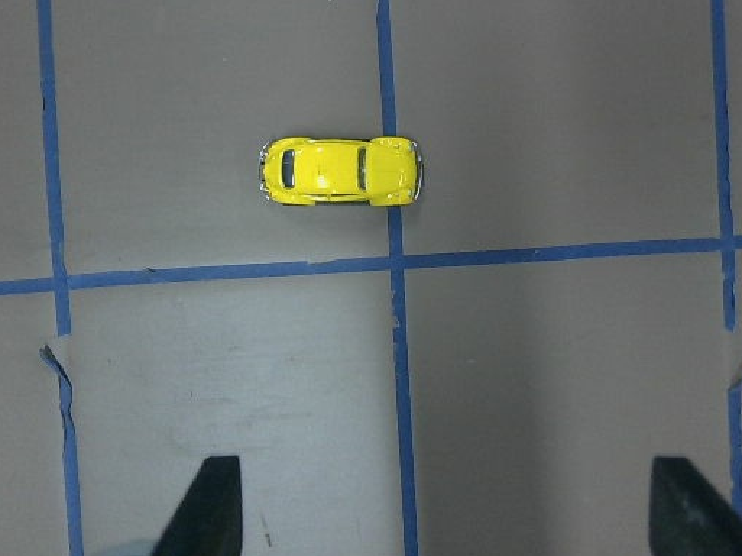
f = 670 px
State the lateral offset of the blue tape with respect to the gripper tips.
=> left 14 mm
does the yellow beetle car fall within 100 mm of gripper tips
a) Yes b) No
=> b)
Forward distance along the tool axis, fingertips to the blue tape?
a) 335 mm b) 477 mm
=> a)
